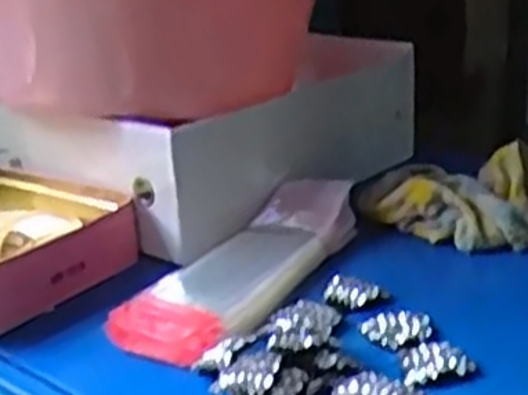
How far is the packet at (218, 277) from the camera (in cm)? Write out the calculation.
Endpoints: (123, 349), (353, 182)
True size ≈ 23.3 cm
Size in pixels = √((353 − 123)² + (349 − 182)²) = 284 px
Focal length ≈ 960 px
Depth = focal length × true size ÷ size in pixels = 960 × 23.3 ÷ 284 = 78.8 cm
